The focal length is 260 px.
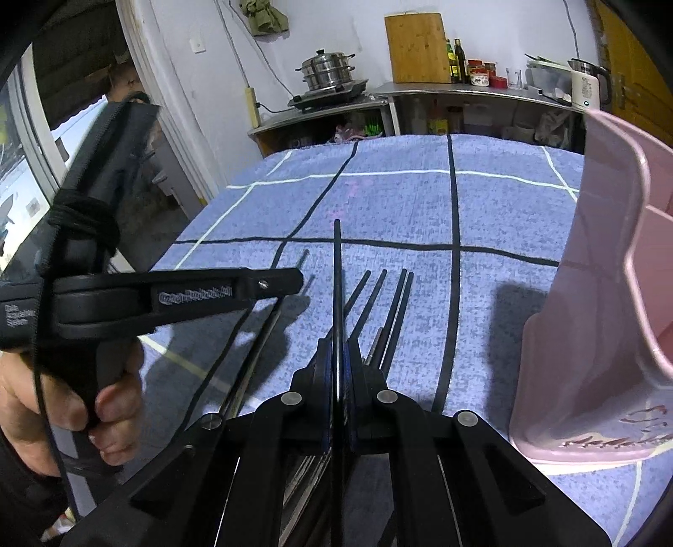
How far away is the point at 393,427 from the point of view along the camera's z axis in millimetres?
70

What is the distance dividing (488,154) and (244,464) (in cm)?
41.9

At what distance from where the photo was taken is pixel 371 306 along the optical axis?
18.3cm

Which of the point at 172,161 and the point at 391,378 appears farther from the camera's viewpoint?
the point at 172,161

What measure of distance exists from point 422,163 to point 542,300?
0.828 feet

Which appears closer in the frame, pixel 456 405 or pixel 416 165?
pixel 456 405

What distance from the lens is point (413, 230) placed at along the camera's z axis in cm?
22.2

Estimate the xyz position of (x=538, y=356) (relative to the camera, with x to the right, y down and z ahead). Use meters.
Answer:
(0.108, 0.038, 0.101)

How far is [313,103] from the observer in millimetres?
984

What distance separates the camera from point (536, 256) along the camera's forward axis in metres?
0.17

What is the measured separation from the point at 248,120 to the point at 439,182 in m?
1.25

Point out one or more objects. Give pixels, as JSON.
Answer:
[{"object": "pink utensil holder", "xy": [597, 295]}]

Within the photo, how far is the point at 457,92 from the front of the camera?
2.372 feet

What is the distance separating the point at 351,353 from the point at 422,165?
303 mm

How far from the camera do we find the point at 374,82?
1.14 meters

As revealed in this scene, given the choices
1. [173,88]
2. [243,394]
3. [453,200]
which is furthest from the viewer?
[173,88]

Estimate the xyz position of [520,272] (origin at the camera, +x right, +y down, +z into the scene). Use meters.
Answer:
(0.142, -0.008, 0.160)

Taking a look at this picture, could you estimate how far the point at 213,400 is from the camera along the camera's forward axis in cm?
16.3
